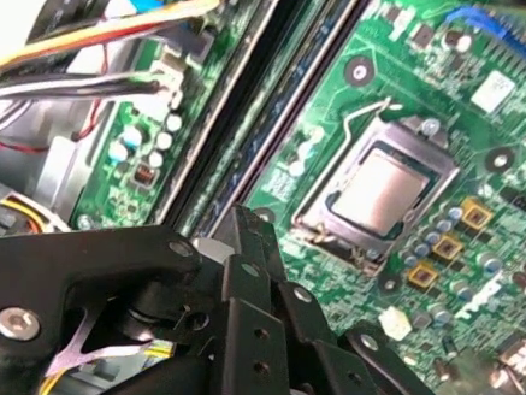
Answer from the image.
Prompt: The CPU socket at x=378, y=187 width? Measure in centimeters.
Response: 6.6

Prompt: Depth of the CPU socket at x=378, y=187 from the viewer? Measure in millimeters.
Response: 210

